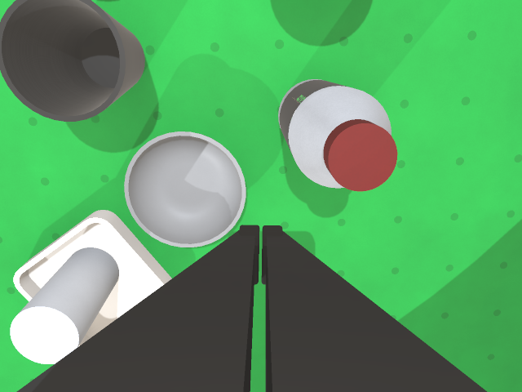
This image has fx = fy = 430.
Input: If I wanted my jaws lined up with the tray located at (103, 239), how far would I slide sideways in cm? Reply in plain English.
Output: 13.0 cm to the left, roughly.
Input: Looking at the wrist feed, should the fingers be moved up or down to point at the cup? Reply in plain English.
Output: Nudge it up.
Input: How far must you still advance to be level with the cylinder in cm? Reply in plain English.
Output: 11.4 cm or so.
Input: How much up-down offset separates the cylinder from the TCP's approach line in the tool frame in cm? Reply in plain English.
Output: I'd say 9.2 cm down.
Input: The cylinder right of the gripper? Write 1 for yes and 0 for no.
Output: 0
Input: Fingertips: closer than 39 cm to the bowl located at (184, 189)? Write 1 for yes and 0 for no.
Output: 1
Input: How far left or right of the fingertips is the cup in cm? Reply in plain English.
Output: 13.2 cm to the left.
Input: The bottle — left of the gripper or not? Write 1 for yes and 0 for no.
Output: 0
